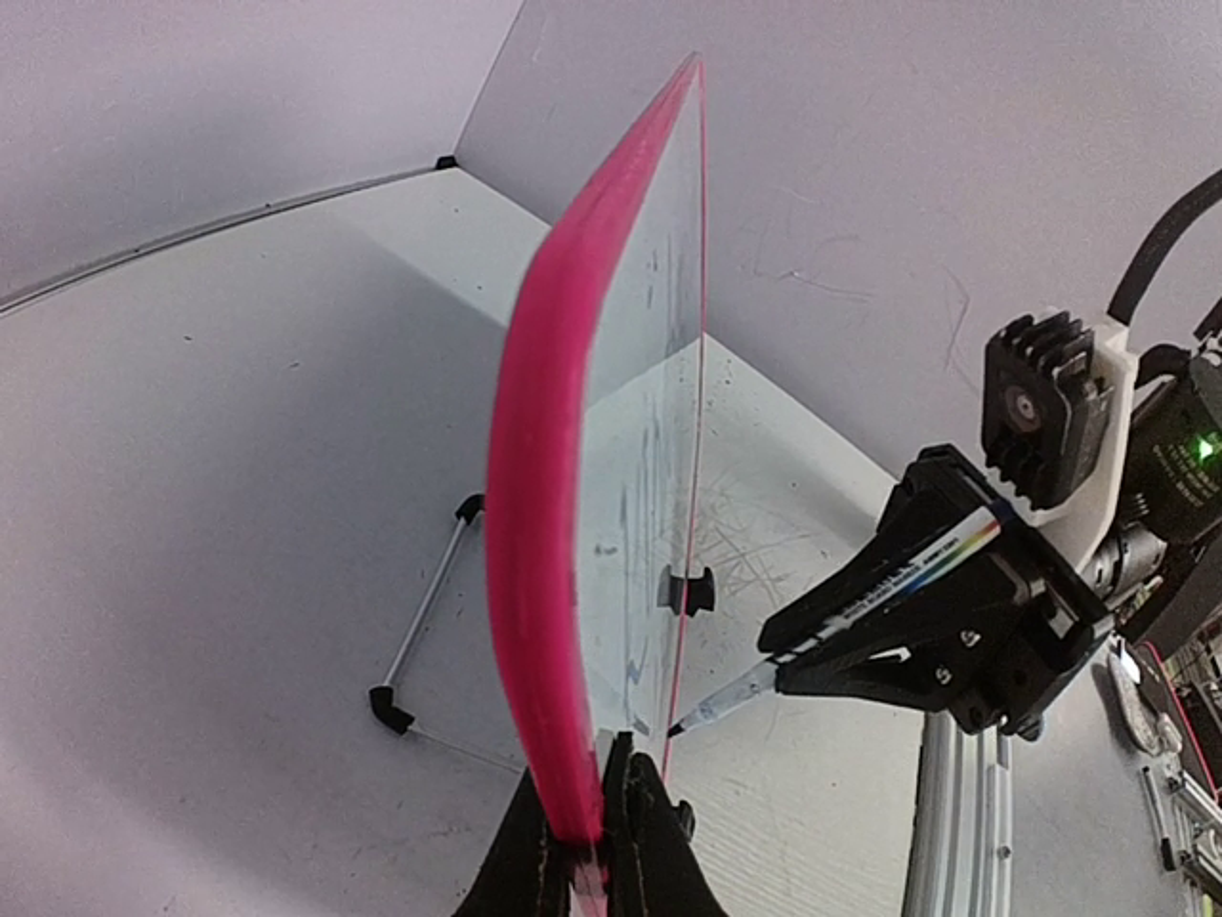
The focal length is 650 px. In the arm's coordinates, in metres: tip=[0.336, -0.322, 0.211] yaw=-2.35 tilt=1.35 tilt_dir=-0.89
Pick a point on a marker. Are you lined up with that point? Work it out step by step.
Marker: at (978, 530)
Going straight down, the gripper lands at: (383, 914)
Gap right in the picture ≈ 0.126 m
Gap up in the picture ≈ 0.085 m
Picture right, in the arm's axes = (cos(yaw), sin(yaw)) = (cos(-2.35), sin(-2.35)) = (-0.703, -0.711)
Picture up, in the arm's axes = (-sin(yaw), cos(yaw)) = (0.711, -0.703)
Move = gap right * picture right + gap up * picture up = 0.126 * (-0.703, -0.711) + 0.085 * (0.711, -0.703) = (-0.028, -0.149) m
Goal = tip + move = (0.336, -0.322) + (-0.028, -0.149) = (0.308, -0.471) m
Distance to move = sqrt((-0.028)^2 + (-0.149)^2) = 0.152 m
Lined up (within 0.02 m)? 0.152 >= 0.02, so no
